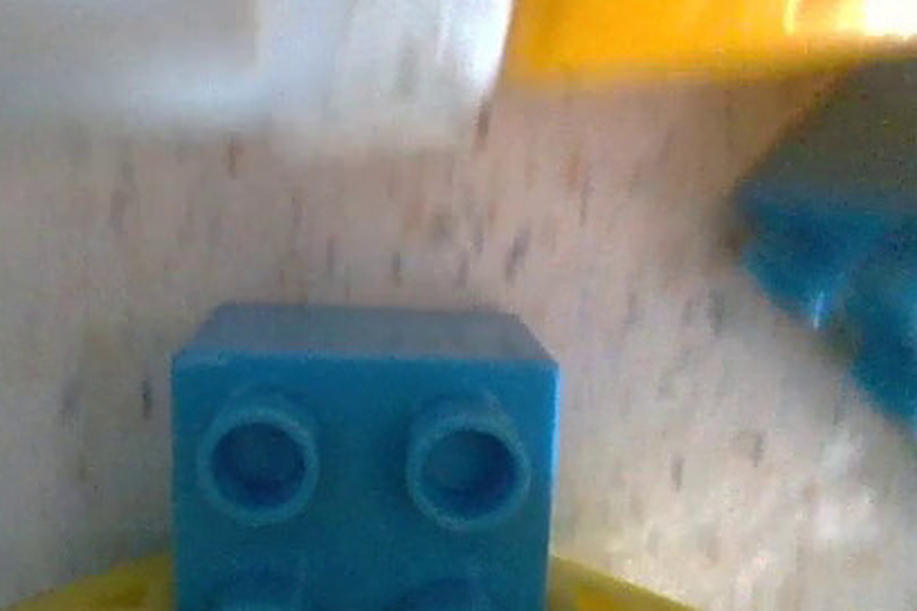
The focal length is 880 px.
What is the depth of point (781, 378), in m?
0.093
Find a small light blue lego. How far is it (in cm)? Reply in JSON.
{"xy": [367, 450], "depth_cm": 7.4}
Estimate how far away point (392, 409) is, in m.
0.073
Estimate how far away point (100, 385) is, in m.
0.091
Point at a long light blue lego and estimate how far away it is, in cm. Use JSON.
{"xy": [906, 219], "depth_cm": 6.2}
